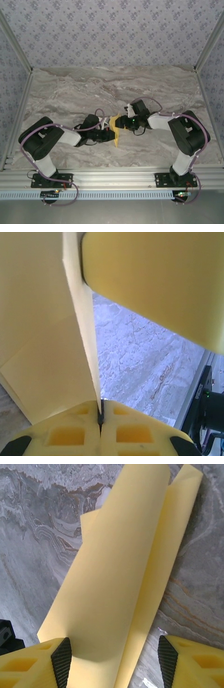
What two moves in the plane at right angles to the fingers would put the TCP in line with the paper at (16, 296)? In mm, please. 27 millimetres left; 51 millimetres up
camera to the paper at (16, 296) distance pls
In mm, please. 70 millimetres
